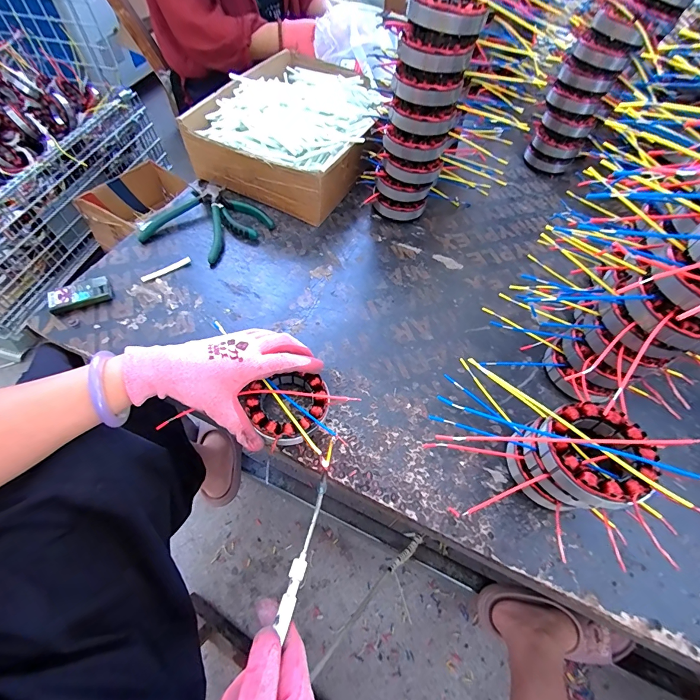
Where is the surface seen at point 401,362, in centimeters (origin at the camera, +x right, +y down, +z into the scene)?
(6.4, 1.6, 44.2)

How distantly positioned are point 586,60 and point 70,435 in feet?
2.78

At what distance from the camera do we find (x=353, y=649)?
72.9 cm

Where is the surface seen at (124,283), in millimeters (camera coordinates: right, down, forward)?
(-300, -89, 476)

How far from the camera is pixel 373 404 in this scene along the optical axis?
16.18 inches

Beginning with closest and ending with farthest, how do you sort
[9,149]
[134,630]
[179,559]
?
[134,630] < [179,559] < [9,149]

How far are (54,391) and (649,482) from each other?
489 mm

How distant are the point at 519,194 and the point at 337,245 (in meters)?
0.36

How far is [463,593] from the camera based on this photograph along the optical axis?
30.92 inches

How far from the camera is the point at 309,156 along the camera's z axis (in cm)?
52.6

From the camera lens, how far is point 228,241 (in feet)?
1.72

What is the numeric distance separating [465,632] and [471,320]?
68.6 cm

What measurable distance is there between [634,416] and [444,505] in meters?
0.27

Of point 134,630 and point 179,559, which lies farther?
point 179,559

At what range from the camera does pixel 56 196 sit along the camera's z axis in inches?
38.87

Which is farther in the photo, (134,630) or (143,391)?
(134,630)

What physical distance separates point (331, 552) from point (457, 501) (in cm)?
57.1

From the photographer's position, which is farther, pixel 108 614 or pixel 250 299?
pixel 250 299

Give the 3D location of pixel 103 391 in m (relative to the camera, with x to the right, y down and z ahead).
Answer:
(-0.216, 0.037, 0.312)

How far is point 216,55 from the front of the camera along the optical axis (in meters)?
0.78

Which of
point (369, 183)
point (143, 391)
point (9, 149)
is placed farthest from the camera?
point (9, 149)

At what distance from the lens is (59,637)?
0.31 metres

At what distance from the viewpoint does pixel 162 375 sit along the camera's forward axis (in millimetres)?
315
